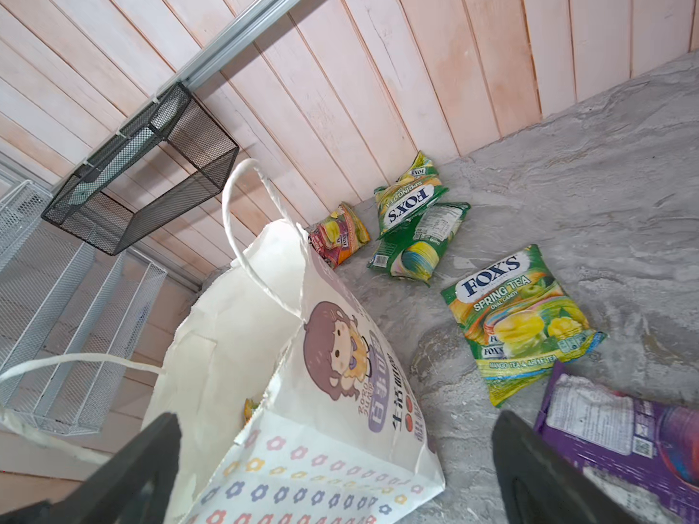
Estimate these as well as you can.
Tell me the distance from the viewpoint to the point at (514, 275).
a: 42 cm
b: 67 cm
c: 26 cm
d: 108 cm
a: 42 cm
Tell me the distance from the viewpoint to the point at (368, 494).
a: 21 cm
b: 53 cm
c: 13 cm
d: 33 cm
d: 33 cm
Tell me the distance from the viewpoint to the point at (51, 38).
a: 46 cm
b: 22 cm
a: 46 cm
Tell me the distance from the viewpoint to the point at (71, 380).
a: 33 cm
b: 62 cm
b: 62 cm
